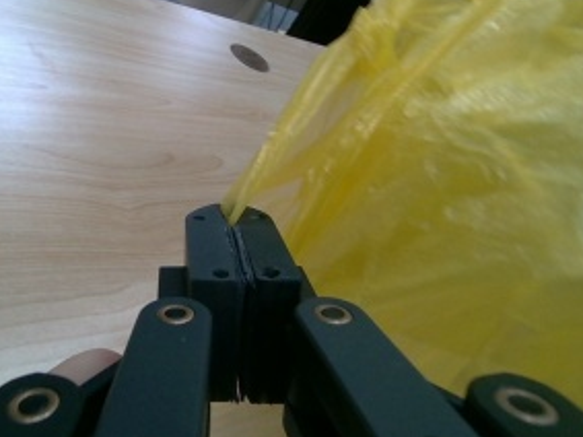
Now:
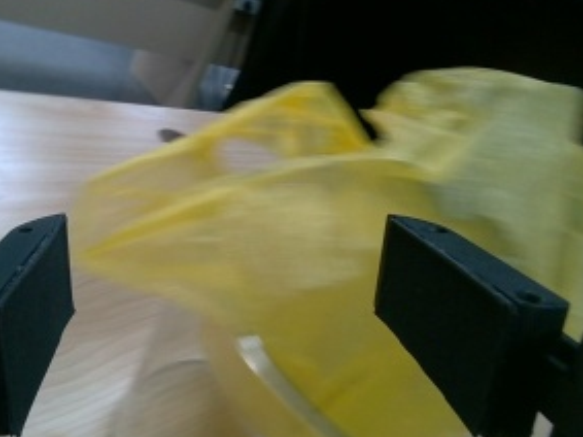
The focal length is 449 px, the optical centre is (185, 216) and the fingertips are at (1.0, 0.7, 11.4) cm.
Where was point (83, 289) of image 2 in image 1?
[144, 214]
